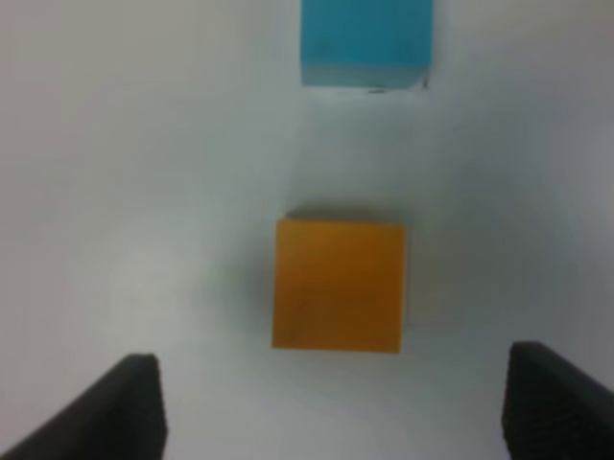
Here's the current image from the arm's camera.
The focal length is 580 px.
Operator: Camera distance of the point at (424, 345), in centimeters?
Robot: Estimated at 22.4 cm.
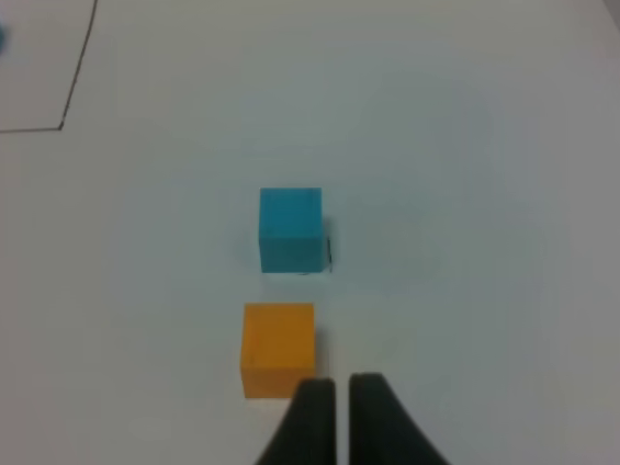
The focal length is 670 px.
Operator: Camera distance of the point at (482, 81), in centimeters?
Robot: Estimated at 57.1 cm.
